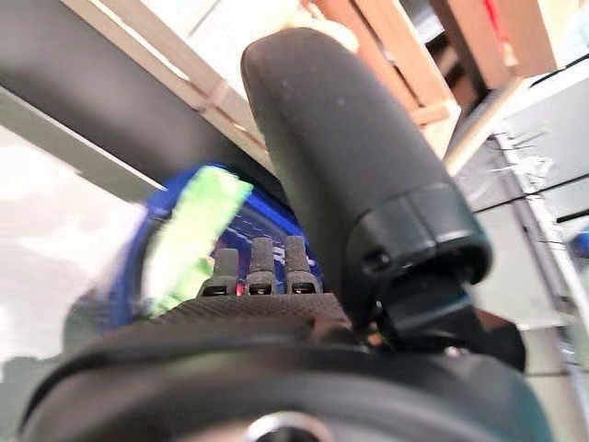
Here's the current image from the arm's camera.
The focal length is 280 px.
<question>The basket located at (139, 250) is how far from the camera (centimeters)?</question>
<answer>31.8</answer>
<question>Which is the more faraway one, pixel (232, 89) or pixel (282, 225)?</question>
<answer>pixel (282, 225)</answer>
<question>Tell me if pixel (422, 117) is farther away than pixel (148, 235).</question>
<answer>Yep</answer>
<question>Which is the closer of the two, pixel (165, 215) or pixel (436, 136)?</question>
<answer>pixel (165, 215)</answer>
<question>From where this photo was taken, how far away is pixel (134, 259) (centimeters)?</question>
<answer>31.2</answer>
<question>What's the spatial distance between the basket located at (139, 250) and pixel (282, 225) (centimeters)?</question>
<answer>26.2</answer>
